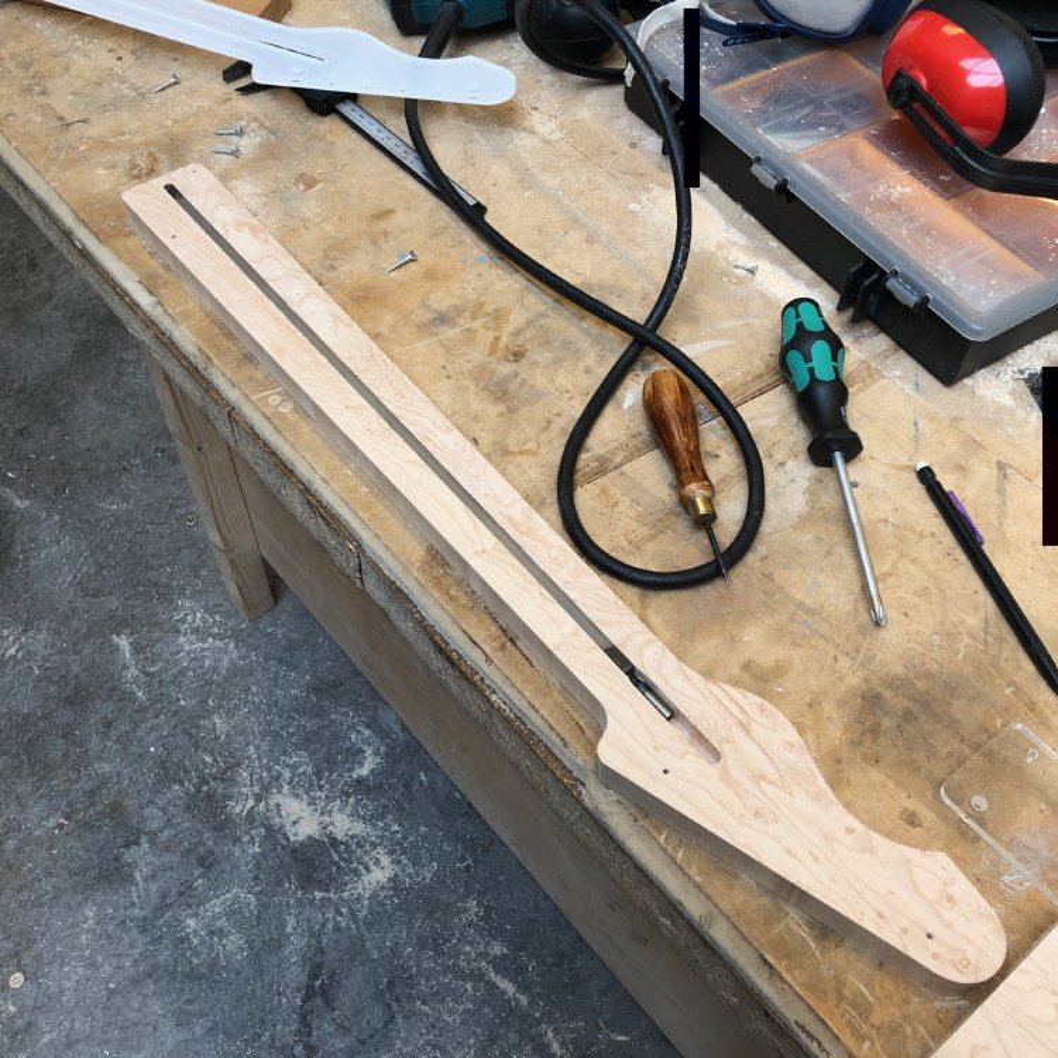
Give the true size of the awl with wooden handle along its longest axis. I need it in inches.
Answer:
4.9 inches
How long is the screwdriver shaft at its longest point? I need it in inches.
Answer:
3.9 inches
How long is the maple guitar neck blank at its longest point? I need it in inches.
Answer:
23.6 inches
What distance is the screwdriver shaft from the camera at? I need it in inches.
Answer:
35.8 inches
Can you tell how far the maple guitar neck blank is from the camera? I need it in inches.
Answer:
35.1 inches
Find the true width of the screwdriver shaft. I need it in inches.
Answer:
0.2 inches
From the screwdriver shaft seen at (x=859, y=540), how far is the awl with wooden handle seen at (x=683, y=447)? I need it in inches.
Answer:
4.4 inches
